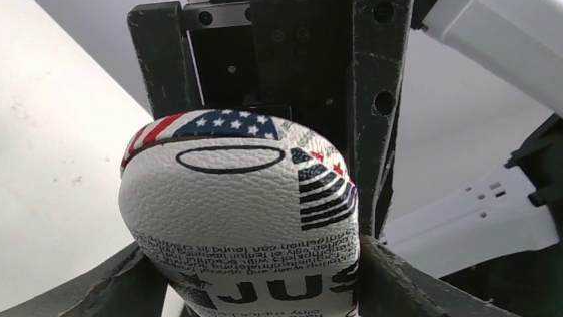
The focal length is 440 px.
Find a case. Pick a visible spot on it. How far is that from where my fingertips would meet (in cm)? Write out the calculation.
Where the fingertips would meet: at (263, 254), depth ≈ 14.9 cm
Case: at (245, 219), depth ≈ 9.6 cm
Ahead = object depth - fingertip depth = 9.6 - 14.9 = -5.3 cm
Right of the fingertips ≈ -0.3 cm
Down from the fingertips ≈ -1.4 cm
Straight-line distance = √(ahead² + right² + down²) = √((-5.3)² + (-0.3)² + (-1.4)²) = 5.5 cm
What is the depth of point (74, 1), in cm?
54.6
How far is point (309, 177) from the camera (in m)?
0.094
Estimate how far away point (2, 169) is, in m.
0.374
